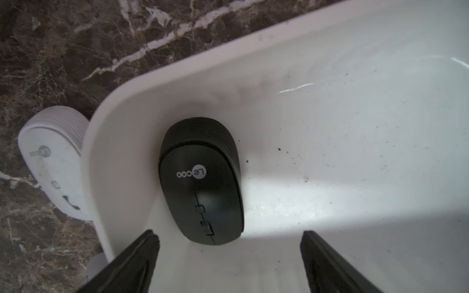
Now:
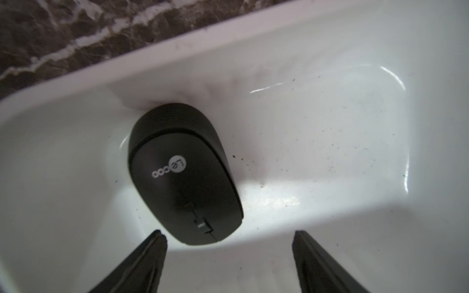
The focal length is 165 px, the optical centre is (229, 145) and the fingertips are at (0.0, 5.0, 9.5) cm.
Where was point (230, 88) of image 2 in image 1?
[281, 83]
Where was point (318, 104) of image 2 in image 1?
[373, 99]
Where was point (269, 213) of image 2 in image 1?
[312, 208]
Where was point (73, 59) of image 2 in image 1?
[144, 60]
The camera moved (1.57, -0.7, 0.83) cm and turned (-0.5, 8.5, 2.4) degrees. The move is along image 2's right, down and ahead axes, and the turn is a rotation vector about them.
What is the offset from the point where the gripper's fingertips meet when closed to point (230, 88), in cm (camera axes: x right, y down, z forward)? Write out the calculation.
Same point in image 1: (281, 83)
Lens distortion: small
Without the rotation = (281, 83) rotated by (0.5, -8.5, -2.4) degrees = (253, 82)
Shift in x = 253 − 230 = 23 px
Pixels from centre = 253 − 229 = 24 px
Depth = (focal length × move right − pixels from centre × move ahead) / shift = (165 × 1.57 − 24 × 0.83) / 23 = (259.05 − 19.92) / 23 = 239.13 / 23 = 10.4 cm
Right of the camera ≈ 0.1 cm
Down from the camera ≈ -3.4 cm
Offset = (right, down, depth) − fingertips = (0.1, -3.4, 10.4) − (0.0, 5.0, 9.5) = (0.1, -8.4, 0.9) cm
Between the fingers? no
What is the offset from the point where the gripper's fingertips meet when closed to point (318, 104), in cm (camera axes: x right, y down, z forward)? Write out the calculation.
Same point in image 1: (373, 99)
Lens distortion: small, but non-square pixels can throw off triangulation
Depth by eye ≈ 11.4 cm
Right of the camera = (x − centre x) × depth / focal length = (318 − 229) × 11.4 / 165 = 6.1 cm
Down from the camera = (y − centre y) × depth / focal length = (104 − 145) × 11.4 / 165 = -2.8 cm
Offset = (right, down, depth) − fingertips = (6.1, -2.8, 11.4) − (0.0, 5.0, 9.5) = (6.1, -7.8, 1.9) cm
Between the fingers? no
